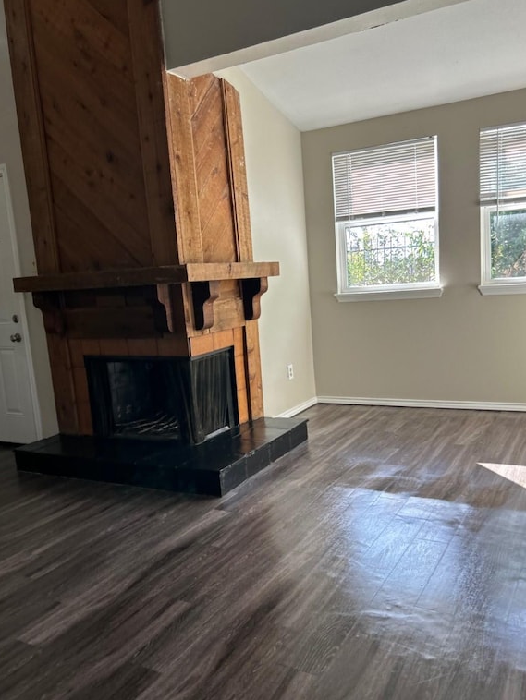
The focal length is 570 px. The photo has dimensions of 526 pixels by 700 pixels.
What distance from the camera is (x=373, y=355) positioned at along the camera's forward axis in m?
4.87

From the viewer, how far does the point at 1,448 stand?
436 centimetres

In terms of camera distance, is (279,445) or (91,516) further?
(279,445)

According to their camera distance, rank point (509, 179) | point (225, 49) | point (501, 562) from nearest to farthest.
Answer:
point (501, 562)
point (225, 49)
point (509, 179)

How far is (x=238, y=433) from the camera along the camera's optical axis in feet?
12.1

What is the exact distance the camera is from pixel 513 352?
4337mm

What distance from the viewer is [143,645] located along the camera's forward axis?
184 centimetres

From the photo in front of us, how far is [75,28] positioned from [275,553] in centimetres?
314

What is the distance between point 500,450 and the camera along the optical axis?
11.6ft

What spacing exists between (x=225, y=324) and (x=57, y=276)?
1064 mm

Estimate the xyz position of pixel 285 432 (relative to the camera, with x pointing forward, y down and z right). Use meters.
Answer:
(3.66, 0.53, 0.14)

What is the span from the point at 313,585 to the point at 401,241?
126 inches

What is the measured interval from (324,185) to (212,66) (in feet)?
6.76

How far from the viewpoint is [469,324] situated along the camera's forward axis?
4.46 m

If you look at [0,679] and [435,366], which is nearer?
[0,679]

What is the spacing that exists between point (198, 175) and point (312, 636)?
2.60 meters

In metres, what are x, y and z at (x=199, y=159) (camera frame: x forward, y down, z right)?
(3.44, -1.14, -0.38)

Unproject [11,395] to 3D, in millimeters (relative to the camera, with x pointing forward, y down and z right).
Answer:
(4304, 346, -1899)

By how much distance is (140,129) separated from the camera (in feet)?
10.5

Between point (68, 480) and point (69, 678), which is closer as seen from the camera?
point (69, 678)

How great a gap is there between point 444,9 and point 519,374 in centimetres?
255

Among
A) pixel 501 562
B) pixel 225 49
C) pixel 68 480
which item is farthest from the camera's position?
pixel 68 480

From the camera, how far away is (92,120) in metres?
3.40
